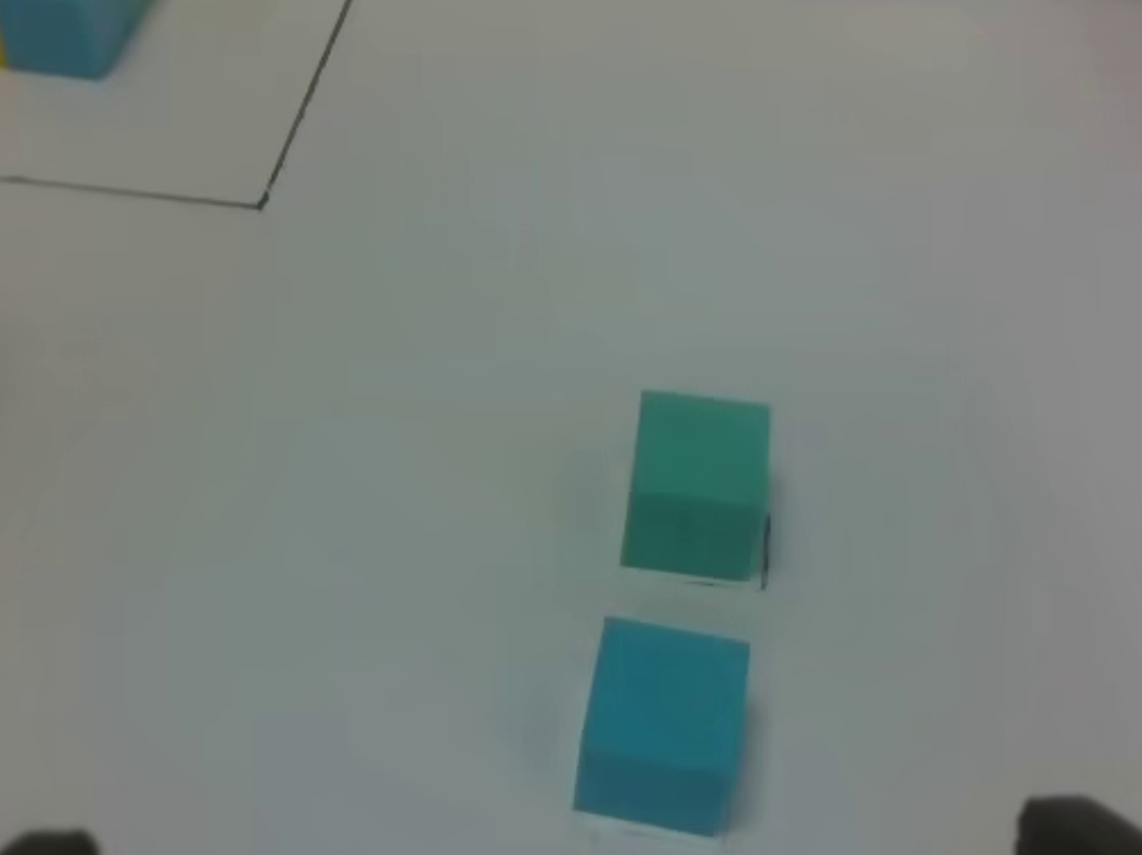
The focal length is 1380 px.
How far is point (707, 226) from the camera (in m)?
0.538
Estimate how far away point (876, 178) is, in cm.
55.8
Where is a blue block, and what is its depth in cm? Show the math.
Position in the image: (662, 723)
Edge pixels: (648, 824), (684, 631)
Apparent span = √((684 − 648)² + (824 − 631)²) = 196 px
Physical span ≈ 5.3 cm
Distance from the camera = focal length × physical span / apparent span = 1380 × 5.3 / 196 = 37.3 cm
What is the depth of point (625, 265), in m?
0.522
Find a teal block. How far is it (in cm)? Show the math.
Position in the image: (696, 484)
Edge pixels: (690, 574), (712, 397)
Apparent span = √((712 − 690)² + (574 − 397)²) = 178 px
Physical span ≈ 5.5 cm
Distance from the camera = focal length × physical span / apparent span = 1380 × 5.5 / 178 = 42.6 cm
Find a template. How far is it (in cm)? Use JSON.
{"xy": [17, 17], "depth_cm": 56.8}
